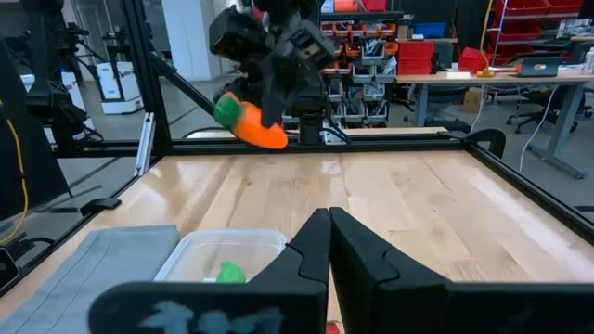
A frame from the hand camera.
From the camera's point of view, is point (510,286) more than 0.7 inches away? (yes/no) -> Yes
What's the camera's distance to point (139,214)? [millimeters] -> Roughly 490 millimeters
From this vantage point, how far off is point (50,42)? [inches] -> Roughly 24.9 inches
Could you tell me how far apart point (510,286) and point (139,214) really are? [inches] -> Roughly 21.3 inches
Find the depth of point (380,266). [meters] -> Roughly 0.063 meters
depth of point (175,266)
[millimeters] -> Roughly 349 millimeters
